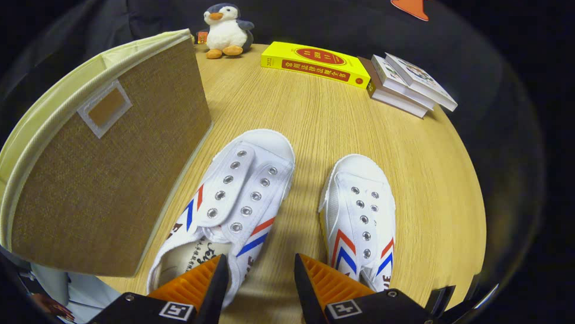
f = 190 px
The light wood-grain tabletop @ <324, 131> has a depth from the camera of 30.5cm.
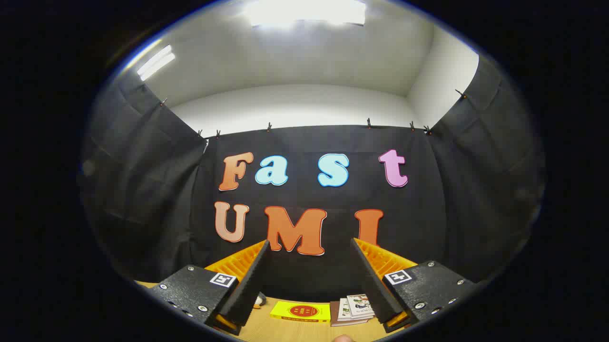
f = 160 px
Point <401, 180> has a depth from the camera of 87.1cm.
